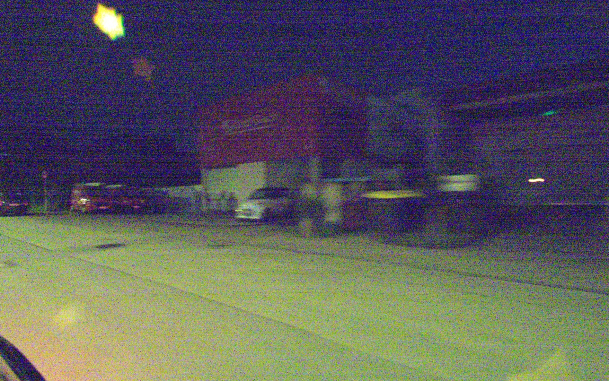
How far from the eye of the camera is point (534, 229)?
1021 centimetres

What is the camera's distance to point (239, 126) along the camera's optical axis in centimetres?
2101

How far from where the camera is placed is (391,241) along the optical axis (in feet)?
30.2

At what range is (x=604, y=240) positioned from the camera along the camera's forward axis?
8.55 metres

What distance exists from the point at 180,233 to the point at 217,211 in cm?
1105

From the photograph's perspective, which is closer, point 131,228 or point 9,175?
point 131,228

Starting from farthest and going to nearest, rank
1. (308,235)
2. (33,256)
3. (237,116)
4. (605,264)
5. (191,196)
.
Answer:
(191,196) > (237,116) > (308,235) > (33,256) > (605,264)

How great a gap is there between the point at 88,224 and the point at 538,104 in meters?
21.7

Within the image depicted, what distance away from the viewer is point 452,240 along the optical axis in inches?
334

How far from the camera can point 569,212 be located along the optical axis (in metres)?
13.2

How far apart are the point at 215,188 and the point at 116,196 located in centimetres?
981

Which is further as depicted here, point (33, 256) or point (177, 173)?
point (177, 173)

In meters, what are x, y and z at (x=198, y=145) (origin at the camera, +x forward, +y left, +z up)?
(23.71, 7.40, 3.06)

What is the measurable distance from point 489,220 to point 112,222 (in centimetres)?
1711

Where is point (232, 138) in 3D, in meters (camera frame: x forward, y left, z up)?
(21.52, 4.57, 3.20)

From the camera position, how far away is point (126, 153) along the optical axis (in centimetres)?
5073

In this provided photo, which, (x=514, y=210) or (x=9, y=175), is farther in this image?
(x=9, y=175)

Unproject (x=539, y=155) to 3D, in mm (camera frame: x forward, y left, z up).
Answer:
(16284, -10728, 1547)

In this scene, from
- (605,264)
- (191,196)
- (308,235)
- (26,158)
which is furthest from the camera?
(26,158)

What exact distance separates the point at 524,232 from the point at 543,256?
3.15 metres

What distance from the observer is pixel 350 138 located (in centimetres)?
2033

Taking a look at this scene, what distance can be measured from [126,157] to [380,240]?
2004 inches

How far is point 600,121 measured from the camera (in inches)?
591
